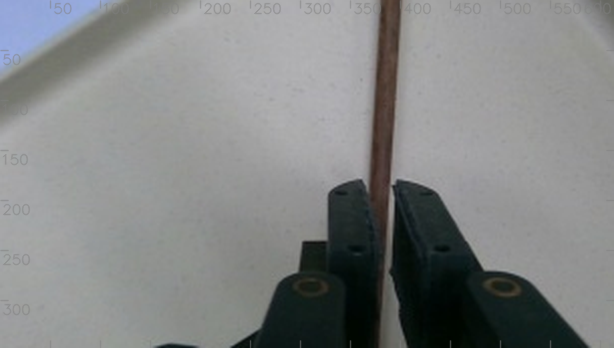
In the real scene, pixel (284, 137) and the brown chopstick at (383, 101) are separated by 3 cm, point to point.
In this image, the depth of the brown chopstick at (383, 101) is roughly 13 cm.
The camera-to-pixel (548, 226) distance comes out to 12 cm.
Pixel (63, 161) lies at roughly 14 cm from the camera.
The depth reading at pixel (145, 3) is 14 cm.
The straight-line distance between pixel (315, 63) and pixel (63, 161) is 8 cm.
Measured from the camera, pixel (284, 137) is 14 cm away.
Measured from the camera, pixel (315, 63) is 14 cm away.
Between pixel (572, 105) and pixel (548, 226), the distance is 4 cm.
